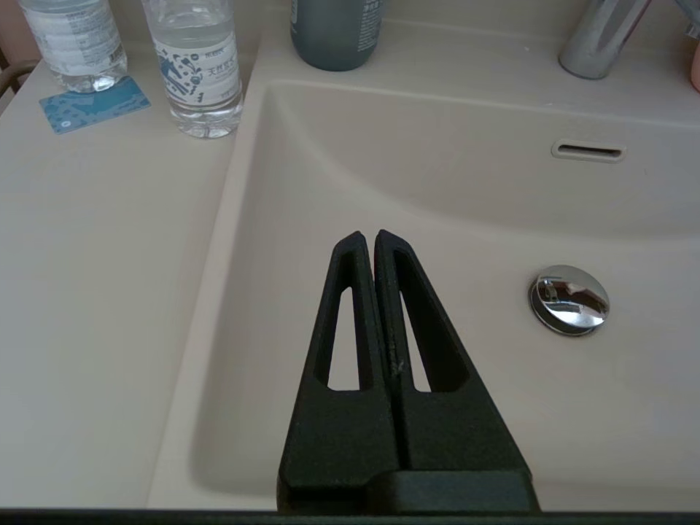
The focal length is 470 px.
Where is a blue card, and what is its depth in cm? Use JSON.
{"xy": [94, 104], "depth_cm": 44.3}
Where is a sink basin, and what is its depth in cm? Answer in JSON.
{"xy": [663, 400], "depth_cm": 38.0}
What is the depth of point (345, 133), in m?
0.425
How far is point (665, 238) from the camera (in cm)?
46.4
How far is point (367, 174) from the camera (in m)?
0.448
